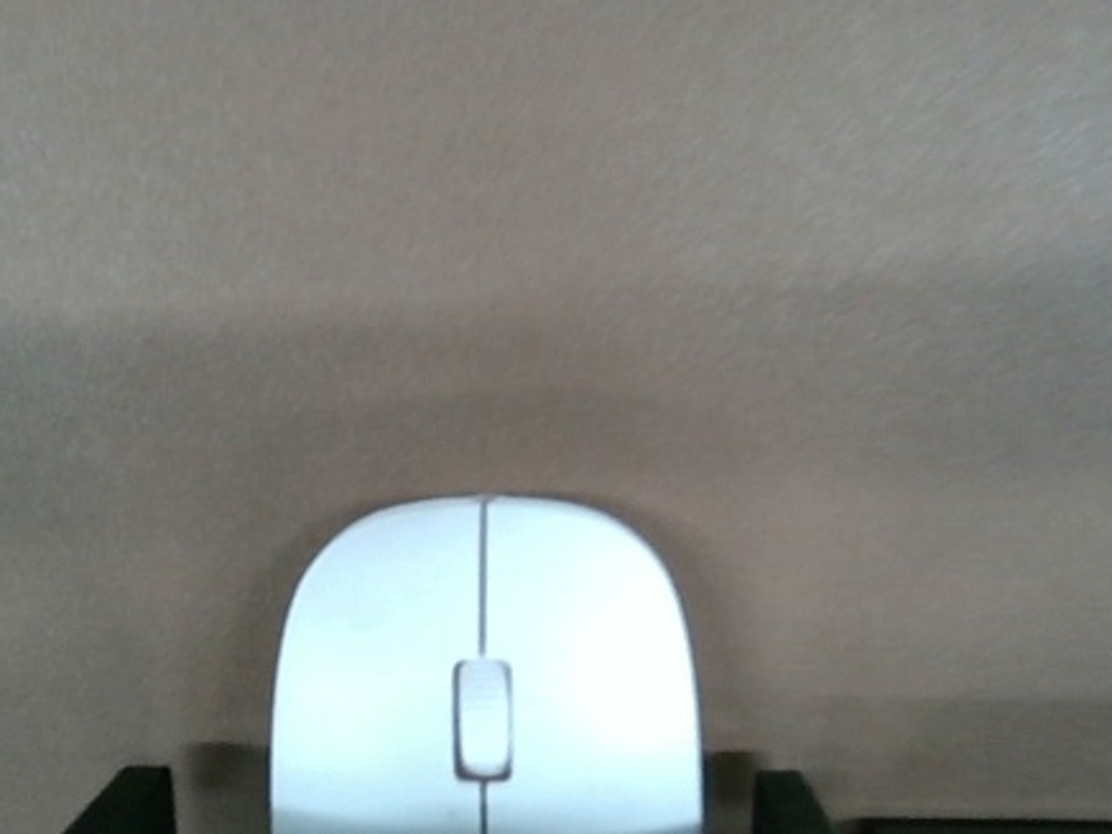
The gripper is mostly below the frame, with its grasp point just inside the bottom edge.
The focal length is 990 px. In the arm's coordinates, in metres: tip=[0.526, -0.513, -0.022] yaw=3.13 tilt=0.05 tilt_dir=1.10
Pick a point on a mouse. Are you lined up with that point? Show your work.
Mouse: at (485, 807)
Going straight down, the gripper lands at: (463, 828)
Offset right in the picture ~ 0.007 m
Offset up in the picture ~ 0.024 m
Picture right, in the arm's axes = (cos(yaw), sin(yaw)) = (cos(3.13), sin(3.13)) = (-1.000, 0.012)
Picture up, in the arm's axes = (-sin(yaw), cos(yaw)) = (-0.012, -1.000)
Move = offset right * picture right + offset up * picture up = 0.007 * (-1.000, 0.012) + 0.024 * (-0.012, -1.000) = (-0.007, -0.024) m
New position = tip + move = (0.526, -0.513) + (-0.007, -0.024) = (0.519, -0.537) m
Distance to move = sqrt((-0.007)**2 + (-0.024)**2) = 0.025 m
Lined up (within 0.02 m)? 0.025 >= 0.02, so no
